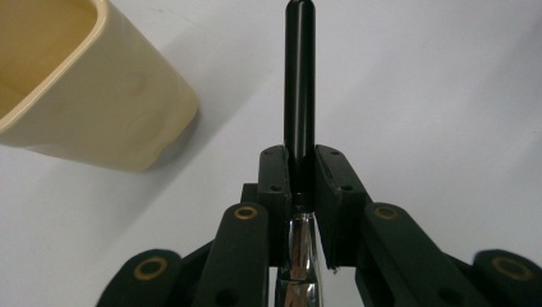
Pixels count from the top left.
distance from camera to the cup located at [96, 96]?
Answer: Its depth is about 13.1 cm.
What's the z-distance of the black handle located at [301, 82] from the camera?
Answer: I'd say 8.6 cm.
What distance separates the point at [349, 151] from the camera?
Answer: About 19.9 cm from the camera.
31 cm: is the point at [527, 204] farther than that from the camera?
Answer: No
